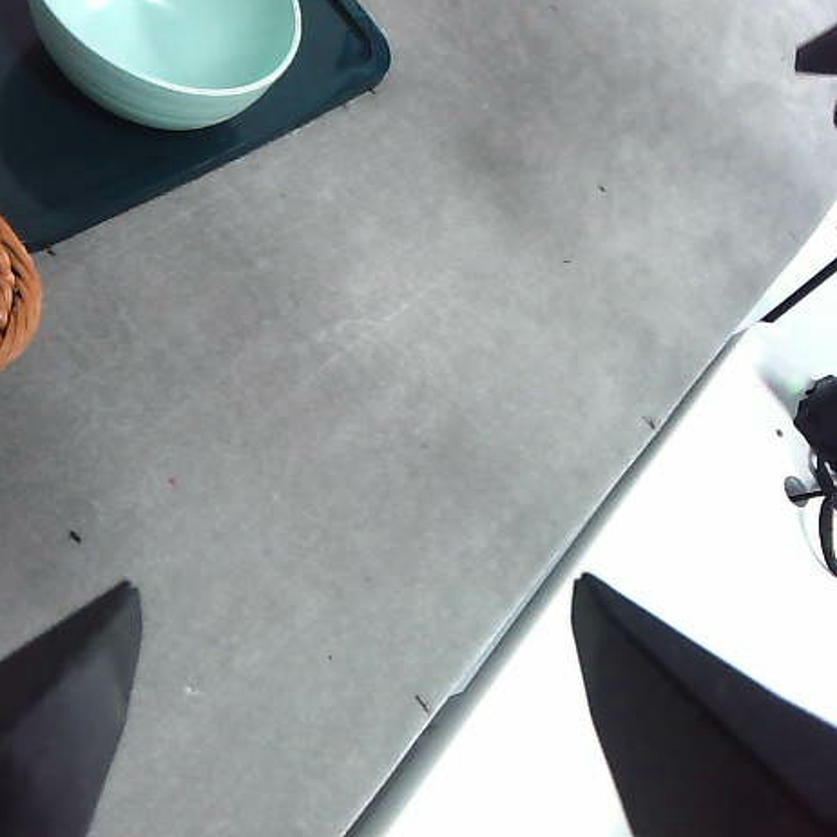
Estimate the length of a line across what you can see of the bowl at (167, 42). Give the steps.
Real size ≈ 10.9 cm
Edge pixels: (46, 48), (298, 48)
Size in the image = 298 - 46 = 252 px
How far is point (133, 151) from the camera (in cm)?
38.3
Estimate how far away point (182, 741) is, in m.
0.30
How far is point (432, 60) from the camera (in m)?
0.50
